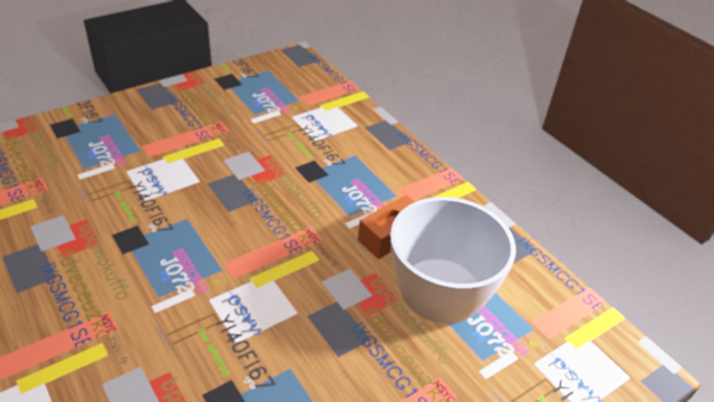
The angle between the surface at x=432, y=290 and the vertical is 7 degrees.
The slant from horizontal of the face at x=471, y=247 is 74 degrees.
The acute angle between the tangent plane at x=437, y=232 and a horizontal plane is 76 degrees.
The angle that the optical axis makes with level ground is 43 degrees.
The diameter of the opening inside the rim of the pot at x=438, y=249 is 12.4 centimeters.
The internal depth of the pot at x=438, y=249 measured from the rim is 8.0 centimeters.
